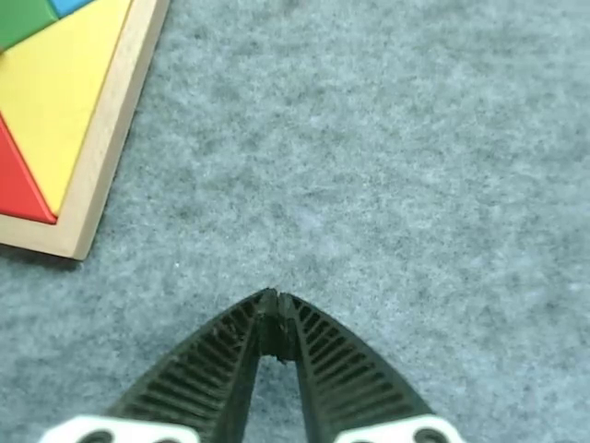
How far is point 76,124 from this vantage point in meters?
0.148

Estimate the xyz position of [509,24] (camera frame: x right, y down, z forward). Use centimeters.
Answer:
(7.8, -7.5, 15.9)

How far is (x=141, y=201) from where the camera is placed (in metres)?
0.150

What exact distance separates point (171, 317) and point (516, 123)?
0.139 meters

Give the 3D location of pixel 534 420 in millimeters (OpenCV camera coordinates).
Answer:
(71, 62, 130)

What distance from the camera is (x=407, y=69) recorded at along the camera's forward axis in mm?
157

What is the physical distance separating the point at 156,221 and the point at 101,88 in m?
0.052

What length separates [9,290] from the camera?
0.473ft

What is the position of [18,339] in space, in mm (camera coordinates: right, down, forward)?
(-97, 40, 140)

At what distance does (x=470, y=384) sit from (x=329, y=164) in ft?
0.284

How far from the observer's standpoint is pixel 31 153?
145 mm

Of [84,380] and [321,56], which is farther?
[321,56]

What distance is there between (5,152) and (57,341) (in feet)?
0.223

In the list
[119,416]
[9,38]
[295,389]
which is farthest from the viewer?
[9,38]

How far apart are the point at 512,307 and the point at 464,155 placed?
0.054m

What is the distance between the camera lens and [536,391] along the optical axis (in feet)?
0.432

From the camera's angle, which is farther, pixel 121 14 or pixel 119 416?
pixel 121 14

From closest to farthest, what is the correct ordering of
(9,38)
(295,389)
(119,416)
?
(119,416)
(295,389)
(9,38)

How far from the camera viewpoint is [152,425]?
0.239 feet

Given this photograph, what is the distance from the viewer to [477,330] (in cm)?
13.6

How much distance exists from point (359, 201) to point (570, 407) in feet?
0.305

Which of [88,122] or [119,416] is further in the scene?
[88,122]

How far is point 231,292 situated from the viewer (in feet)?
0.463
